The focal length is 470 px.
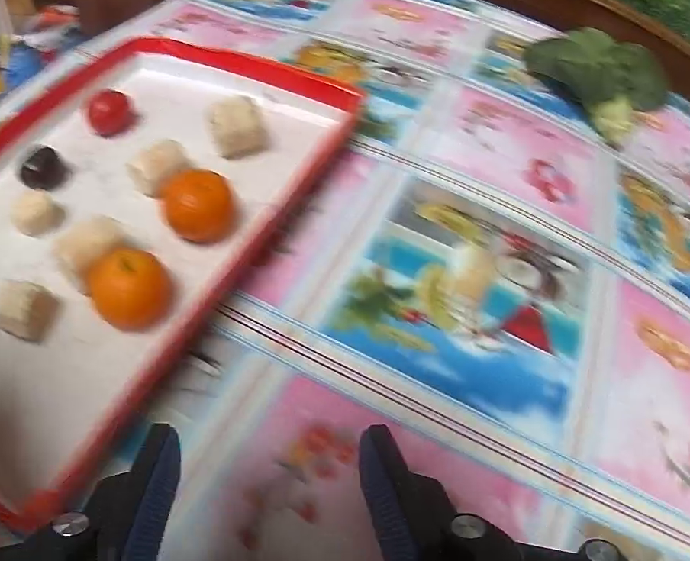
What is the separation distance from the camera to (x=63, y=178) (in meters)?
0.240

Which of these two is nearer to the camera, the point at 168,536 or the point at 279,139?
the point at 168,536

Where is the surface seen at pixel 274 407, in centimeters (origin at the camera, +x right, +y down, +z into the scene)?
(-2.7, 5.0, 17.9)

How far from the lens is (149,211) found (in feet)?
0.755

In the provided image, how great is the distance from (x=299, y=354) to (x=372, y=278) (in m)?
0.054

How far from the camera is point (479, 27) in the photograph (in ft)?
1.441

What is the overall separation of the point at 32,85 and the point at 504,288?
0.367 m

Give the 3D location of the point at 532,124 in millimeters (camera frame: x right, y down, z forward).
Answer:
(154, -125, 343)

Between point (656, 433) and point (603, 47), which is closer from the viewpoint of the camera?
point (656, 433)

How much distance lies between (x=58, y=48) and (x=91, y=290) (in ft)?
5.166

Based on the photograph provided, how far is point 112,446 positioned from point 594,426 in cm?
21.3

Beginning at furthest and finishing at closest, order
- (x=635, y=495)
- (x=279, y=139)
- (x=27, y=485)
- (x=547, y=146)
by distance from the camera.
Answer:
(x=547, y=146) → (x=279, y=139) → (x=635, y=495) → (x=27, y=485)

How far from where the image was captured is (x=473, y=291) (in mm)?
230

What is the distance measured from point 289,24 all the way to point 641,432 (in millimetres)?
429

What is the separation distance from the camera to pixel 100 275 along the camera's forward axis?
17.3 cm

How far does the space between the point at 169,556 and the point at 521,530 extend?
0.137 meters

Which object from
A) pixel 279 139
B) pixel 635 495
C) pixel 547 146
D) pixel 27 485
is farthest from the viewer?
pixel 547 146

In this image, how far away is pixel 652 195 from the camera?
0.320 metres

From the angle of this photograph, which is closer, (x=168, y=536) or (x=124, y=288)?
(x=168, y=536)

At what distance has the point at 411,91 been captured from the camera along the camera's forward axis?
344 millimetres

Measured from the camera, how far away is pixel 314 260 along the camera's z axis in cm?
22.8

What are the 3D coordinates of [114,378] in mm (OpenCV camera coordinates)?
(-94, 40, 172)

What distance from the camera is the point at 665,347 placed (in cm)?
22.8
